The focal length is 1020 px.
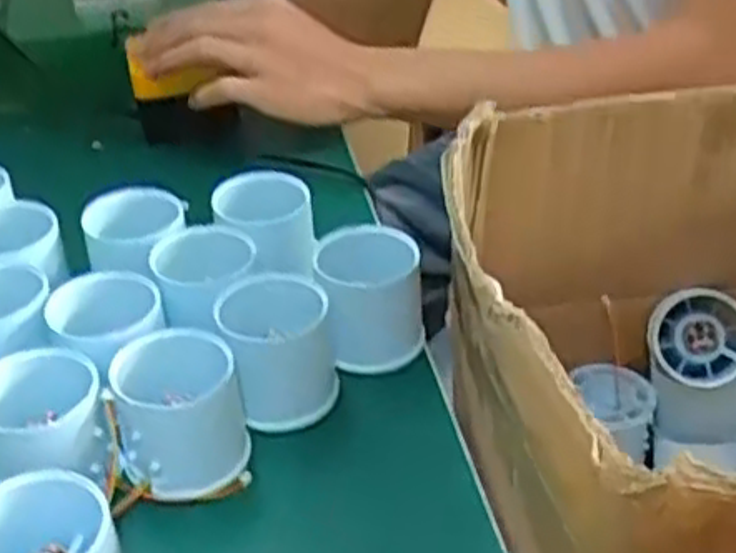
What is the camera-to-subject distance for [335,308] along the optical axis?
0.478 m

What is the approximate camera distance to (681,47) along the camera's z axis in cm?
68.2

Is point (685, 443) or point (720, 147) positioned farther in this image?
point (685, 443)

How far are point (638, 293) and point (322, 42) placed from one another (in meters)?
0.284

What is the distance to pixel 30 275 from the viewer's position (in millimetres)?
493

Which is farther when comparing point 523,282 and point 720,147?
point 523,282

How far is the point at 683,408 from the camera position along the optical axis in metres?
0.602

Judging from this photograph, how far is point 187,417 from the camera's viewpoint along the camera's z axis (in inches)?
16.32

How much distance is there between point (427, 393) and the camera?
48.1cm

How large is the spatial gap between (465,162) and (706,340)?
0.611 ft

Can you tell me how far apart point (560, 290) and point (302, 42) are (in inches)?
9.88

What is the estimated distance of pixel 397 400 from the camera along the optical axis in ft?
1.582

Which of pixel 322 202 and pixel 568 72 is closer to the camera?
pixel 322 202

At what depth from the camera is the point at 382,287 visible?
18.74 inches

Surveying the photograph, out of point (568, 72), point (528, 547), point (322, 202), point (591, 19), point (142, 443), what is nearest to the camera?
point (528, 547)

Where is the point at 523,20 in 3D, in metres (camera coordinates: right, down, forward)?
(0.140, -0.230, 0.918)

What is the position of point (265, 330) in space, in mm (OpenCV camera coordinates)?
(-48, 25, 476)

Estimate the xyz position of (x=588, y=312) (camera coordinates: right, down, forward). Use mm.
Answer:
(130, 21, 601)

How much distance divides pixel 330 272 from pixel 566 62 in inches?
12.79

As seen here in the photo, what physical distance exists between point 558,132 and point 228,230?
0.569 ft

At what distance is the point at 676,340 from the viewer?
58.2cm

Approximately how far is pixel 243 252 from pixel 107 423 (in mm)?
118

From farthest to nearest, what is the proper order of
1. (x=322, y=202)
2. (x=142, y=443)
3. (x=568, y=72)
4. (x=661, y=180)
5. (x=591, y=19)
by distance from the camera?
1. (x=591, y=19)
2. (x=568, y=72)
3. (x=322, y=202)
4. (x=661, y=180)
5. (x=142, y=443)
